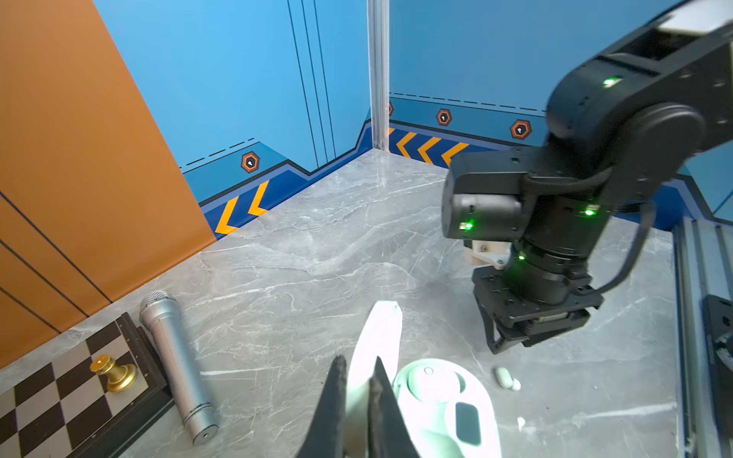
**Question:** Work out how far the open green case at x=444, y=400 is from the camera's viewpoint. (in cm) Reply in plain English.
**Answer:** From the viewpoint of this photo, the open green case at x=444, y=400 is 10cm away.

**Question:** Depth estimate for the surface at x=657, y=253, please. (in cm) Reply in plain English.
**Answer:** The depth of the surface at x=657, y=253 is 44cm.

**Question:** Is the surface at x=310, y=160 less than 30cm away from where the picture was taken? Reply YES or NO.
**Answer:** NO

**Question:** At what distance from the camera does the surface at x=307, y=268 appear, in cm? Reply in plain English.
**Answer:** The distance from the camera to the surface at x=307, y=268 is 48cm.

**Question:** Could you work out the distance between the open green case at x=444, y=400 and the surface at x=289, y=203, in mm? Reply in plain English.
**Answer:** distance from the open green case at x=444, y=400 to the surface at x=289, y=203 is roughly 597mm

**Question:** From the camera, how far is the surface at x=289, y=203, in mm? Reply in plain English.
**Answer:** From the viewpoint of this photo, the surface at x=289, y=203 is 651mm away.

